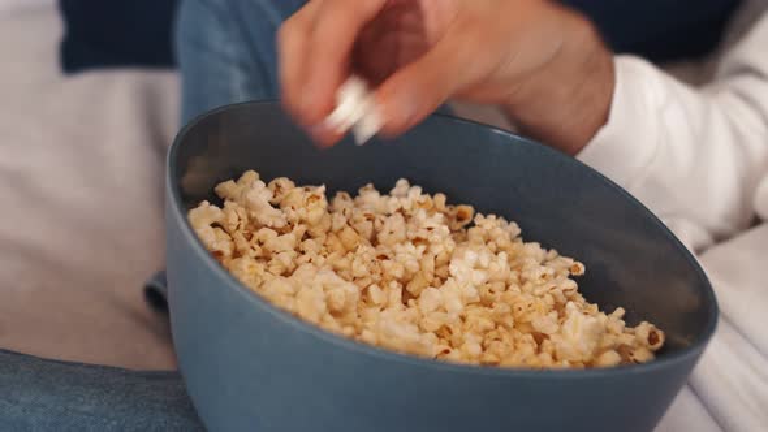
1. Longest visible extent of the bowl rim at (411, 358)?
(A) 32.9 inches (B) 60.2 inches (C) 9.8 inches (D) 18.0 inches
C
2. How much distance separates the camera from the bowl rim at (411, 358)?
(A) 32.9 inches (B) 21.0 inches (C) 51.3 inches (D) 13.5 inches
B
